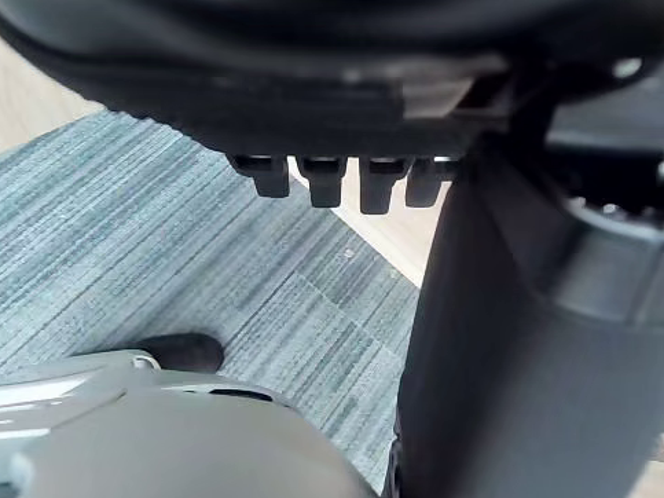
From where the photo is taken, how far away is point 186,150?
2.020 feet

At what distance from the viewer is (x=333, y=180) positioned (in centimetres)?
12.4

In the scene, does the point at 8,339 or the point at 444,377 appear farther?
the point at 8,339

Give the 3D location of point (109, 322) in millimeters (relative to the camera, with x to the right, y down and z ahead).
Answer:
(-283, 94, 538)

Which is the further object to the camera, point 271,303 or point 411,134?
point 271,303

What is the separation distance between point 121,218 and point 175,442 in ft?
1.854

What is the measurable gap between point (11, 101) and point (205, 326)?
0.329 m

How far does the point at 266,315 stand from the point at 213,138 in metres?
0.533

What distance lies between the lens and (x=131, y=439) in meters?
0.072

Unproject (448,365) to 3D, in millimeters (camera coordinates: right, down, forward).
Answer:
(16, 16, 57)

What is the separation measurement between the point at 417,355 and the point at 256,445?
3.8cm

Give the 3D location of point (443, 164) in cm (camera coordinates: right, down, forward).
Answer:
(2.8, -2.1, 10.1)

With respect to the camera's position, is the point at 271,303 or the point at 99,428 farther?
the point at 271,303

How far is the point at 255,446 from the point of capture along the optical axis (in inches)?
3.14

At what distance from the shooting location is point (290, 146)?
7.9cm

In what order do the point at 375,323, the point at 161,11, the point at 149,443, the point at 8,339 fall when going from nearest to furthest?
the point at 161,11, the point at 149,443, the point at 8,339, the point at 375,323

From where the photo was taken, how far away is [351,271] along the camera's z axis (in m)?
0.640

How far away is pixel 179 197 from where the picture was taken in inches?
23.50

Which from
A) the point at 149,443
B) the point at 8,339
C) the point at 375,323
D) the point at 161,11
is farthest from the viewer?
the point at 375,323

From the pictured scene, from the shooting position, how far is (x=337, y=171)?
4.65 inches

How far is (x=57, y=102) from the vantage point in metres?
0.489

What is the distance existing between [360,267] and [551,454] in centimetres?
60.0

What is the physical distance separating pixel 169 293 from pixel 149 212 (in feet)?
0.384
